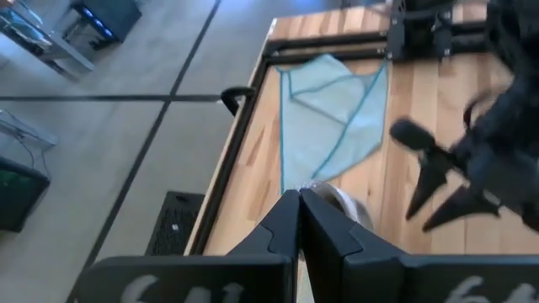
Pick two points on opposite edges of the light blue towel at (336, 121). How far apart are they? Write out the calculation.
Actual span ~ 22.0 cm
Opposite edges: (281, 123), (383, 120)
Span in pixels = sqrt((383 - 281)**2 + (123 - 120)**2) = 102 px
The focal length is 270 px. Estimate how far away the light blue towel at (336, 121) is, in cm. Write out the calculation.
Depth = focal length * actual span / span in pixels = 270 * 22.0 / 102 = 58.2 cm
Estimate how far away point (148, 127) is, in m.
2.161
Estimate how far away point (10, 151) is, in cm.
236.5
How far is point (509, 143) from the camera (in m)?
0.259
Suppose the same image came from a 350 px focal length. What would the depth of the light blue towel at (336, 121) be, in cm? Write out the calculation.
Depth = focal length * actual span / span in pixels = 350 * 22.0 / 102 = 75.5 cm
